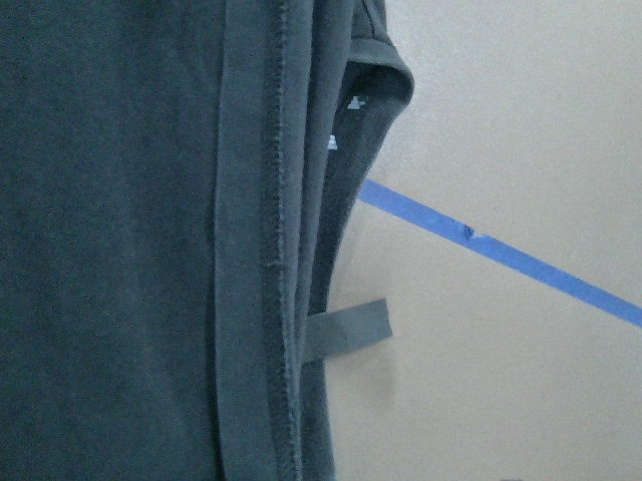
Input: I'd like the distance from the camera to the point at (x=230, y=299).
(1) 2.7in
(2) 5.8in
Output: 2
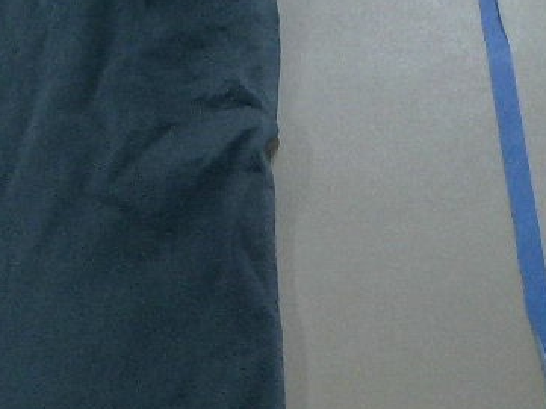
Input: I'd like the distance from the camera to the point at (x=9, y=264).
(1) 57.8in
(2) 12.2in
(3) 125.9in
(4) 26.6in
Output: 2
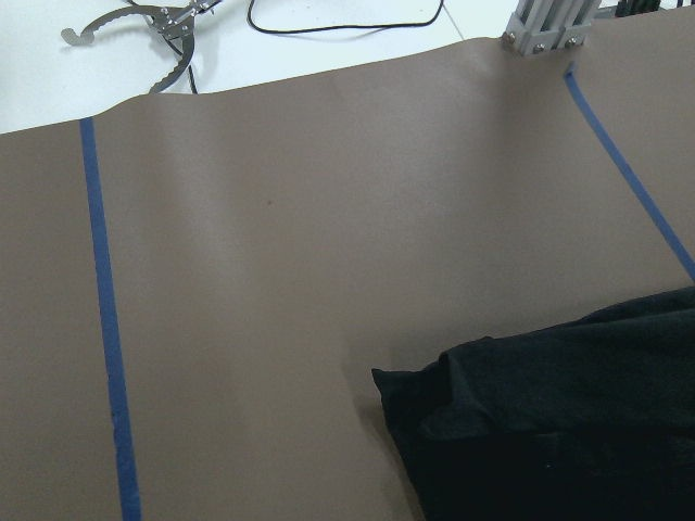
Input: I'd like the distance from the camera to the point at (x=404, y=353).
(1) 12.9in
(2) 6.0in
Output: 1
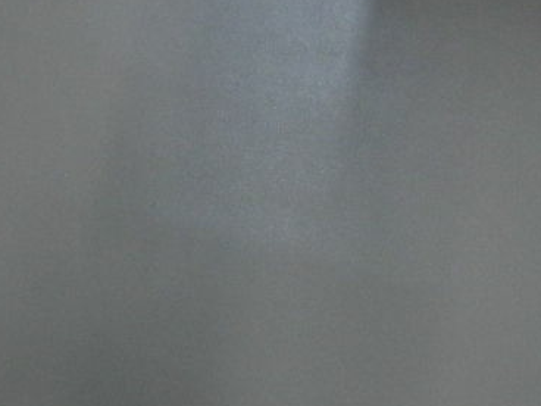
Input: I'd like the distance from the camera to the point at (x=205, y=153).
(1) 63.2in
(2) 31.6in
(3) 7.9in
(4) 15.8in
Output: 4
